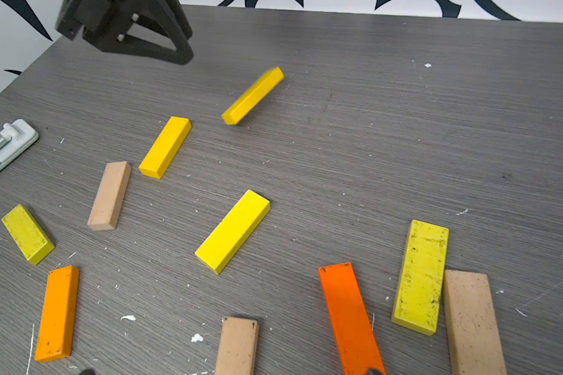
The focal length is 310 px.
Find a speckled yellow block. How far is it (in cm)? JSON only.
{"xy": [273, 75], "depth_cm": 41.1}
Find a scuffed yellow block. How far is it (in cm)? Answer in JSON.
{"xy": [33, 243], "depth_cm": 37.4}
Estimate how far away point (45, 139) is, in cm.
50.5
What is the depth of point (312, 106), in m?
0.404
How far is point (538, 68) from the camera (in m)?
0.356
